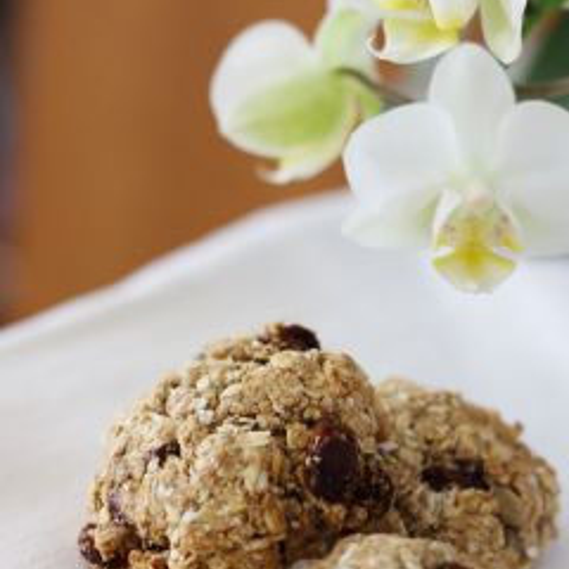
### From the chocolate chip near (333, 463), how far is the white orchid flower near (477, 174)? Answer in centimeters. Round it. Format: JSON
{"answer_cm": 7}

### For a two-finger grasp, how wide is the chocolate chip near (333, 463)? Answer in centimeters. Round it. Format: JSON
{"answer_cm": 1}

